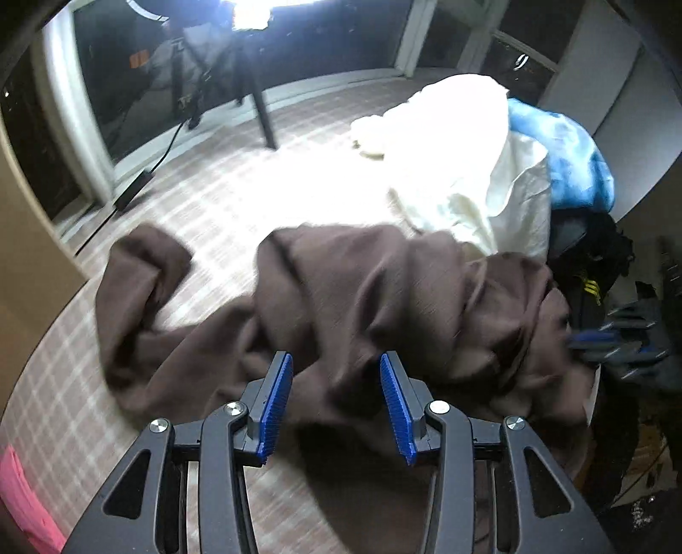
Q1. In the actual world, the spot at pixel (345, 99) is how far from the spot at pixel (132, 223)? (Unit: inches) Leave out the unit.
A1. 18.4

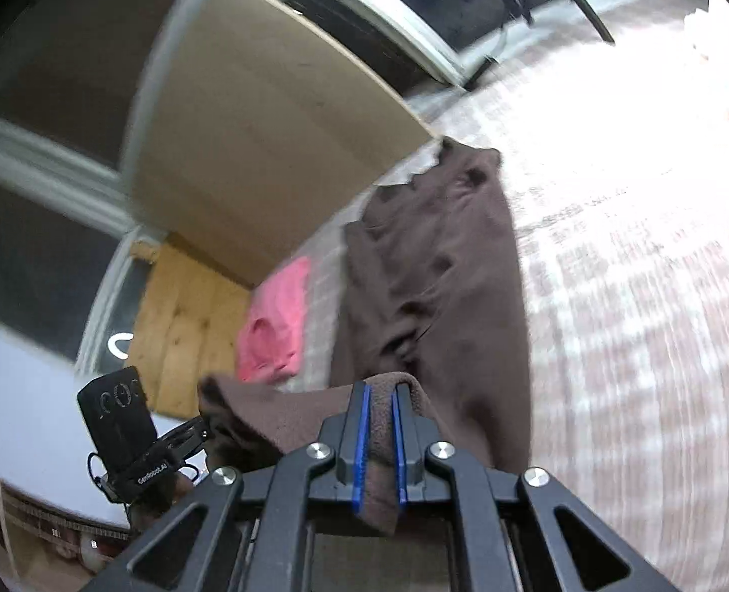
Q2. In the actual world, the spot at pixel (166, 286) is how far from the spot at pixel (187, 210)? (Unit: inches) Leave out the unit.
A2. 7.6

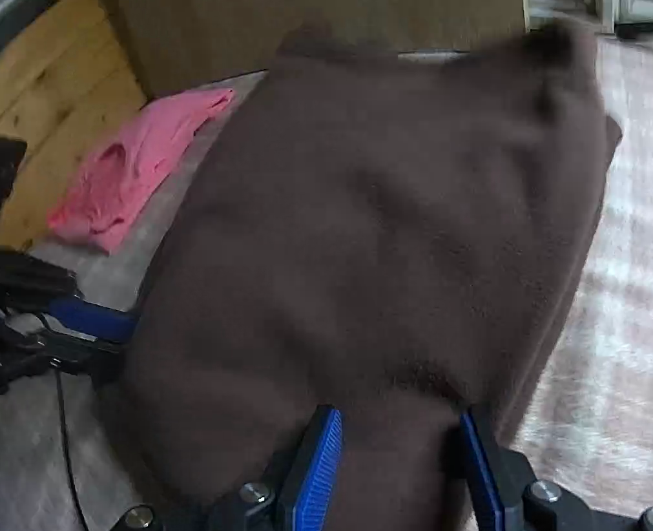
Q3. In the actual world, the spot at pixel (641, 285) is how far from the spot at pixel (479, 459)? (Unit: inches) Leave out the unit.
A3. 4.8

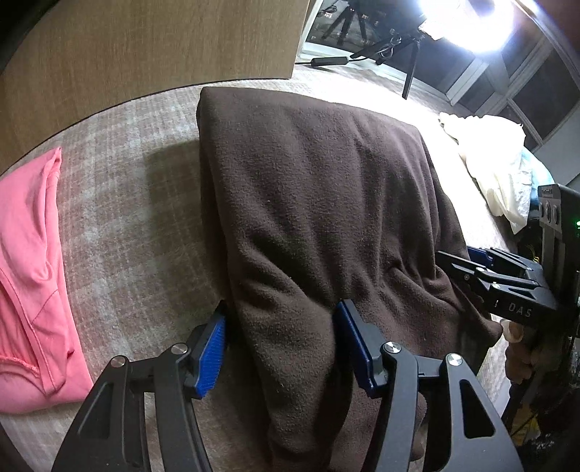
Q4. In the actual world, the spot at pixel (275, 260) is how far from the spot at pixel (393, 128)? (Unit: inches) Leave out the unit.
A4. 5.6

